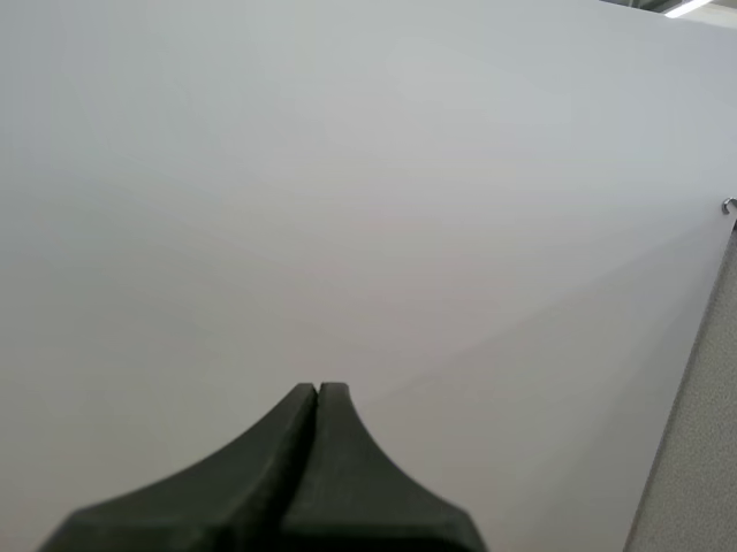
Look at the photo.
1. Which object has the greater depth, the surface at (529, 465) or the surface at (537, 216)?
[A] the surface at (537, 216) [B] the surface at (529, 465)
B
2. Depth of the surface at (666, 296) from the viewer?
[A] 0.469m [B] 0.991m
A
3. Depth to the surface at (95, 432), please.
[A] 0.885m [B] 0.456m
B
